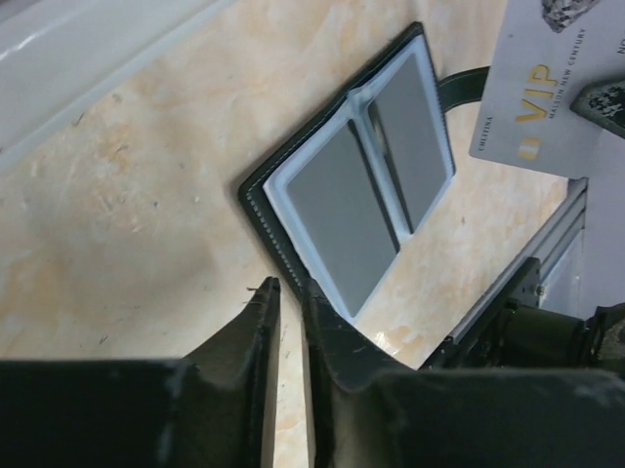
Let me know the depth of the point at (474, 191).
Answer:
The camera is 13.1in from the point at (474, 191).
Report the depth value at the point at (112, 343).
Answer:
It's 5.5in away.
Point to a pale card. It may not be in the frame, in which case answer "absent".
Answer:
(553, 83)
